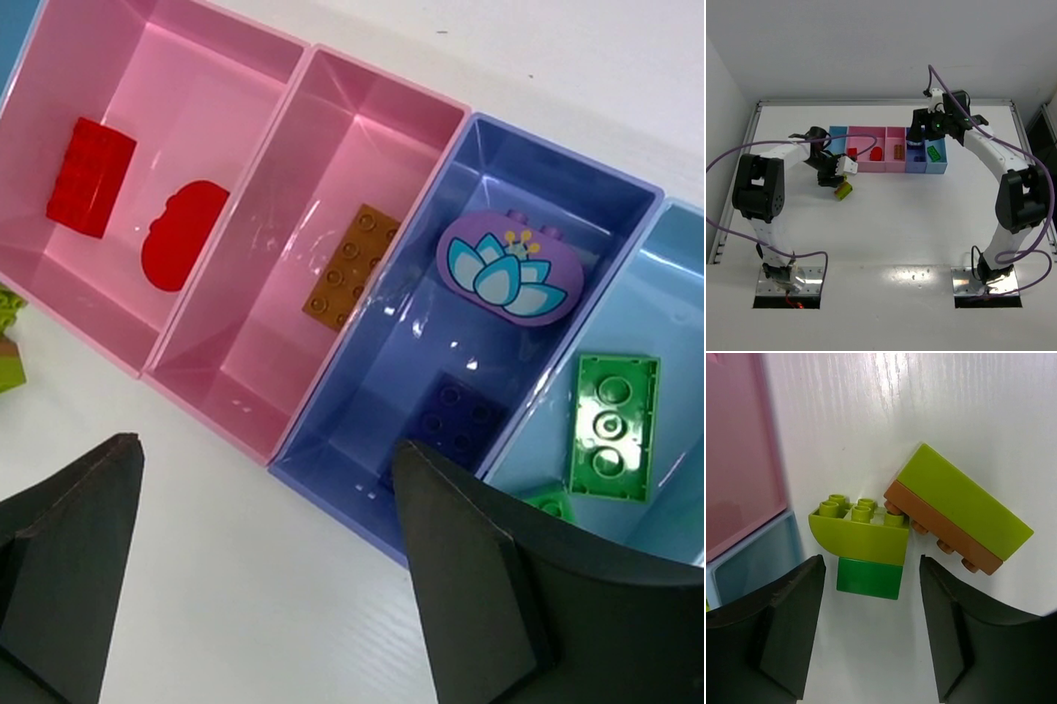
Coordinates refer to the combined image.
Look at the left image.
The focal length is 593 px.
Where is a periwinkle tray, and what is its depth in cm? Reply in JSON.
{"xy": [383, 453], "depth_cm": 30.6}
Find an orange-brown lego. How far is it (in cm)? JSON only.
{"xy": [352, 266], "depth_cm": 30.1}
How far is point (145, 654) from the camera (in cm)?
36.2
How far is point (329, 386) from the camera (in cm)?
25.6
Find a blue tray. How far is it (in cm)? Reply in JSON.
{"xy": [684, 301], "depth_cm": 25.7}
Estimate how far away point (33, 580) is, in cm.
8.4
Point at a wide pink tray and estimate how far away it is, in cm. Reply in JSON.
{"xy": [10, 226], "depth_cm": 34.9}
